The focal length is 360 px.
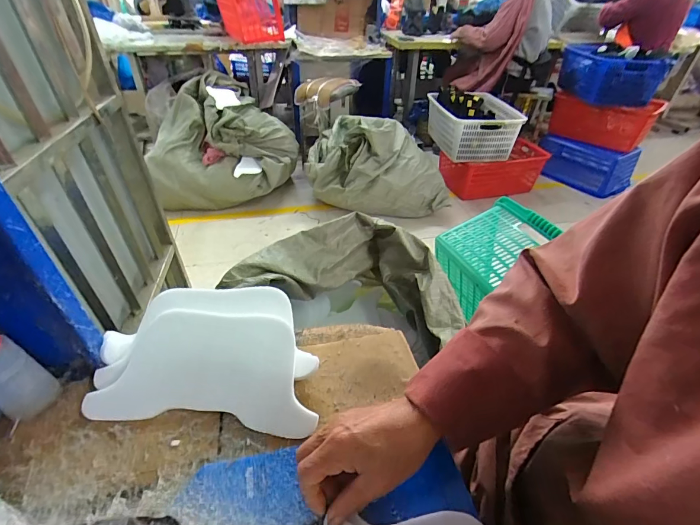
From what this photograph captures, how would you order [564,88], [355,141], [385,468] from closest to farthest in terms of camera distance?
[385,468] < [355,141] < [564,88]

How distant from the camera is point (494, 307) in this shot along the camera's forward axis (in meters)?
0.38

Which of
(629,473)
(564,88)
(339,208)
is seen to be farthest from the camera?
(564,88)

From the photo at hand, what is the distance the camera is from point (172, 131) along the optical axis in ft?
6.36

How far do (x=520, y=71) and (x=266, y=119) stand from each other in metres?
1.47

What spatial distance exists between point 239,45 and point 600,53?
2020mm

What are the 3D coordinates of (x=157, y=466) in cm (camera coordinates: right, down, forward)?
(-19.8, 21.0, 37.3)

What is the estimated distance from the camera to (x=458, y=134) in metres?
1.81

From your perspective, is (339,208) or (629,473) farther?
(339,208)

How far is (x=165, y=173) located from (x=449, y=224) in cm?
149.3

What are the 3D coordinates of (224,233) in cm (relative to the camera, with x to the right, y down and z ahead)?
(-63.3, -14.5, 181.9)

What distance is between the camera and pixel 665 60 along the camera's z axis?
1805 millimetres

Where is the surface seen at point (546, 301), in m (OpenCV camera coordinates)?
(0.189, 0.038, 0.348)

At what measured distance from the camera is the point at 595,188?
2065 mm

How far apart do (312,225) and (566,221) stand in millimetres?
1412

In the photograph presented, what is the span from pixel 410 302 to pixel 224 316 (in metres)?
0.47

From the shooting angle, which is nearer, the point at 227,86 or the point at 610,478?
the point at 610,478

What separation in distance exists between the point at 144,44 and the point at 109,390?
2.40m

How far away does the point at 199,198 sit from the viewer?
190.8 cm

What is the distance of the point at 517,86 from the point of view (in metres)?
2.12

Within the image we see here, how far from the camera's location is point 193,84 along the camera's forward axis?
2.04 metres

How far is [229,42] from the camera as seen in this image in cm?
204.1

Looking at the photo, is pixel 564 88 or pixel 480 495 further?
pixel 564 88
